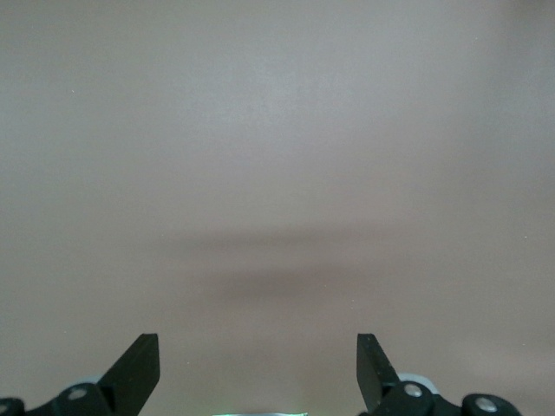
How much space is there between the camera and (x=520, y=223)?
2.007 ft

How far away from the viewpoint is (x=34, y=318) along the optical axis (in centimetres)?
63.7

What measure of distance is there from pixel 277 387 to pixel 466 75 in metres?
0.674

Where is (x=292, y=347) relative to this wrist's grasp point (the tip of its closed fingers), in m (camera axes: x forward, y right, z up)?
(0.491, 0.035, -0.204)

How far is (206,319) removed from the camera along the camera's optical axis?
64.2 centimetres

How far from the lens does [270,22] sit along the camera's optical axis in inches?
21.33

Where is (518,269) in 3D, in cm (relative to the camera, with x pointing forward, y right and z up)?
(62.9, 45.0, -11.0)

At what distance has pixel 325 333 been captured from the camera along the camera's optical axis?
650 mm

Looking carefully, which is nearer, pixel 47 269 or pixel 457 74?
pixel 457 74

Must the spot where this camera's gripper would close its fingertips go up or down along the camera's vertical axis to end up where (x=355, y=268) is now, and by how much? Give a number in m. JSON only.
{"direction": "down", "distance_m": 0.043}

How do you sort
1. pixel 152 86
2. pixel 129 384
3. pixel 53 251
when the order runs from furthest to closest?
pixel 53 251 > pixel 152 86 > pixel 129 384

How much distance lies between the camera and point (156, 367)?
0.499 feet

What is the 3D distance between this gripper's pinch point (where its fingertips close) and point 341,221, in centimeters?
46.1

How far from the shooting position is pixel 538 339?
0.658 meters

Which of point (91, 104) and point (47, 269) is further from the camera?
point (47, 269)

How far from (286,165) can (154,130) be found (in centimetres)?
23.4

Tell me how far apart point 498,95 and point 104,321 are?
2.694 ft

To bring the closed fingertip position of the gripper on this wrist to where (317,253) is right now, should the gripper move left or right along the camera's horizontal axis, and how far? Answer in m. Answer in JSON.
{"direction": "right", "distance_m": 0.079}

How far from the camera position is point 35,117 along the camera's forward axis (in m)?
0.566

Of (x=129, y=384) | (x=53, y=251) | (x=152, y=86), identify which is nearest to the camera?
(x=129, y=384)

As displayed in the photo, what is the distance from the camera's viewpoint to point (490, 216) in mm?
608

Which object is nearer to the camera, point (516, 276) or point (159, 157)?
point (159, 157)

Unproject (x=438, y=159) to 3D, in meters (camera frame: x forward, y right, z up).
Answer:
(0.587, 0.278, 0.093)

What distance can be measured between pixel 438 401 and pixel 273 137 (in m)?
0.514

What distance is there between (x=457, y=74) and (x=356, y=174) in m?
0.235

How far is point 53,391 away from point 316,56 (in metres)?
0.810

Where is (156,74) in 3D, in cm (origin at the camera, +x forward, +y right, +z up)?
(55.5, -20.5, 22.9)
